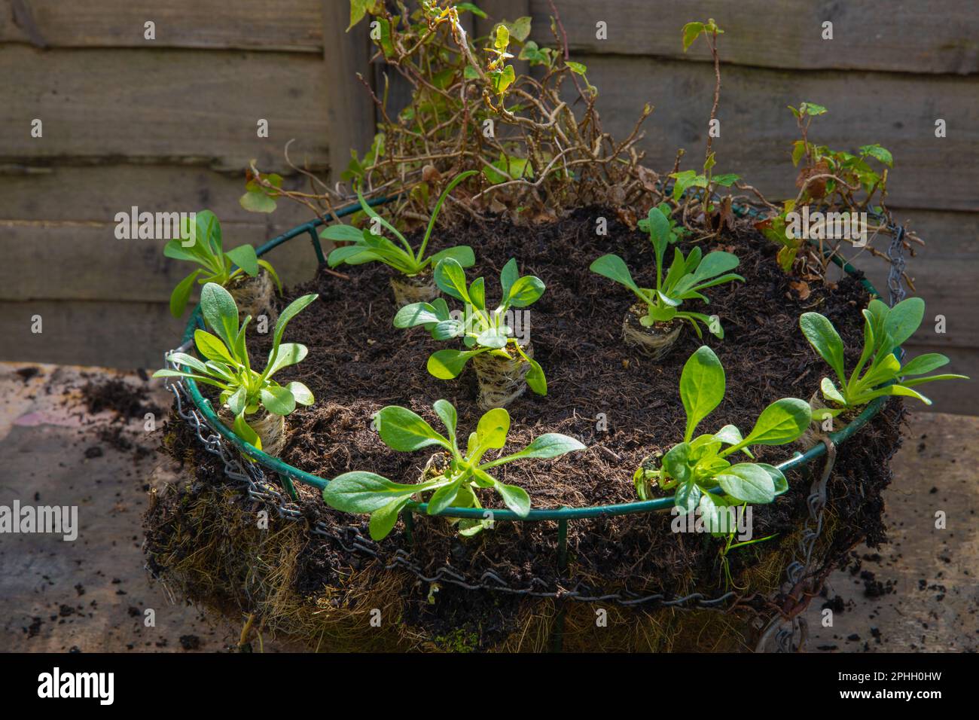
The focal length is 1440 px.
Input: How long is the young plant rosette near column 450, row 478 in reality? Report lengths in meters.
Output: 0.131 m
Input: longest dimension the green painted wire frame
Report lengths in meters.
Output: 0.333 m
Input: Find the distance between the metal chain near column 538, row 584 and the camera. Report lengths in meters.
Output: 0.717 m
